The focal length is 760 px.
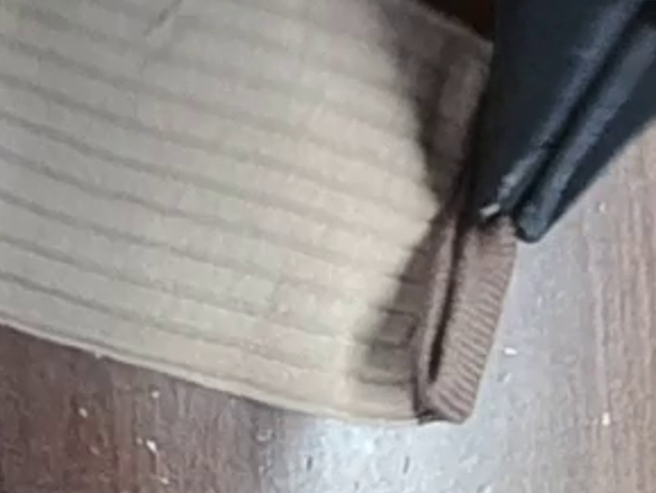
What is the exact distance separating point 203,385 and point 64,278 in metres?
0.032

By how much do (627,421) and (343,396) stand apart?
74 mm

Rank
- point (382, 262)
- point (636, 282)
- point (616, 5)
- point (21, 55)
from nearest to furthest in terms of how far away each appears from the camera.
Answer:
1. point (616, 5)
2. point (21, 55)
3. point (382, 262)
4. point (636, 282)

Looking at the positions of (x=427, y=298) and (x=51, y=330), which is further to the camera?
(x=427, y=298)

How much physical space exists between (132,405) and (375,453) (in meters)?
0.050

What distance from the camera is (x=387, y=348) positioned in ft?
0.495

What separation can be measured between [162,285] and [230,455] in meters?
0.035

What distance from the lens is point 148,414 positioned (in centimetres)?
13.7

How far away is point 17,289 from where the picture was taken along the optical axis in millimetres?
129

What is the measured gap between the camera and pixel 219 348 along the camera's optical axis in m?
0.140

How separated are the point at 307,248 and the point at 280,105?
27 millimetres

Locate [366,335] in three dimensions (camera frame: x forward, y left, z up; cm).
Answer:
(15.0, -0.8, -1.7)

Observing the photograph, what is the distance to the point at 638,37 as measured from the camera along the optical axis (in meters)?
0.108

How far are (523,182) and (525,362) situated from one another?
1.82 inches

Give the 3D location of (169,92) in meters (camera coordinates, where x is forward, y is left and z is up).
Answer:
(0.136, 0.029, 0.028)

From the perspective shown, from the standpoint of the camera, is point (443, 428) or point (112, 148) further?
point (443, 428)

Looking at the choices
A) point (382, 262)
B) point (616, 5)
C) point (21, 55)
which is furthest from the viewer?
point (382, 262)

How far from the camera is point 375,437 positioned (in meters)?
0.152

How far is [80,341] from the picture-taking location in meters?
0.133

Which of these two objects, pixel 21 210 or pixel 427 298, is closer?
pixel 21 210

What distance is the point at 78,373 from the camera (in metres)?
0.133

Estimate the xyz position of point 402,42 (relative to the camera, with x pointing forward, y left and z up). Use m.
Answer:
(0.150, -0.015, 0.041)

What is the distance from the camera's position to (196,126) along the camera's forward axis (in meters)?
0.138
